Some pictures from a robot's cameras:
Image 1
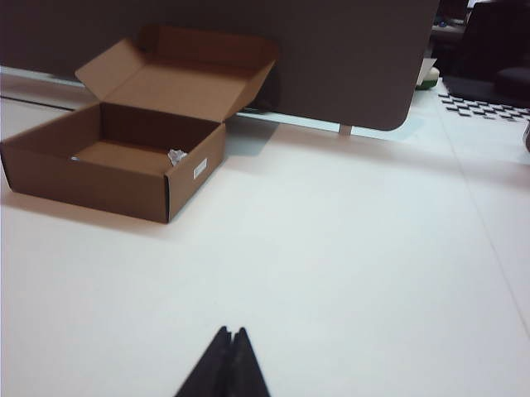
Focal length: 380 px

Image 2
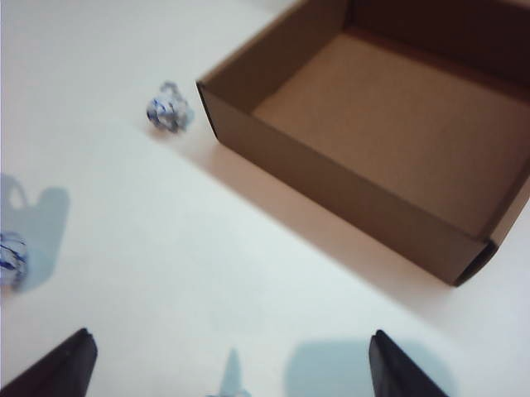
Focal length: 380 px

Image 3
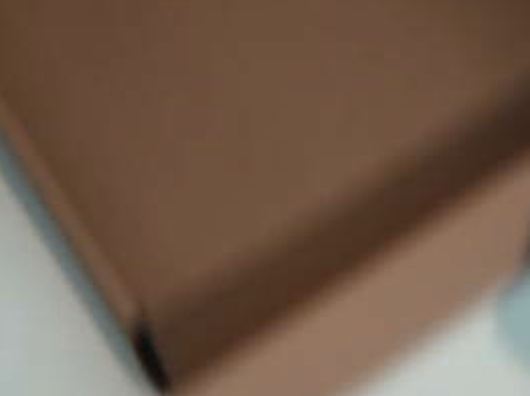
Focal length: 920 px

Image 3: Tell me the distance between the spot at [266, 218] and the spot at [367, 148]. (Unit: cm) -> Looks like 3.8 cm.
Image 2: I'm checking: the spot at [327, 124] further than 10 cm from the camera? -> yes
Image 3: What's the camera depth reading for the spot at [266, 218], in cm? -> Approximately 26.9 cm.
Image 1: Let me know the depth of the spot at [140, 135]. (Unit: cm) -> It's roughly 58.5 cm from the lens.
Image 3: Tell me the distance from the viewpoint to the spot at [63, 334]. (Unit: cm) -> Around 26.0 cm.
